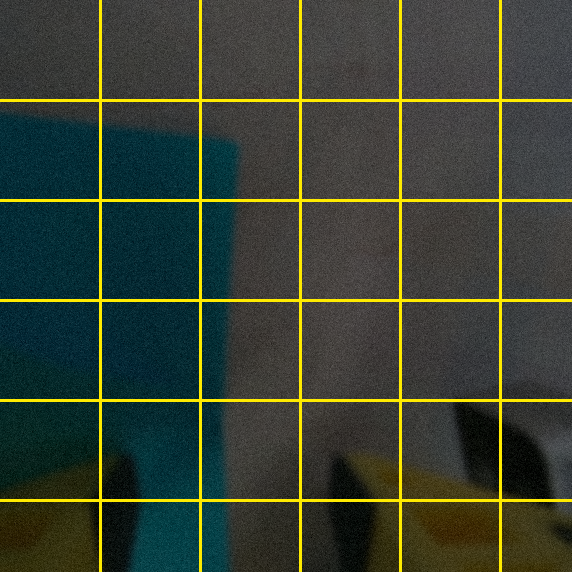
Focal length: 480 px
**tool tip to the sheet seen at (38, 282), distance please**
2.0 inches from the fingertips.

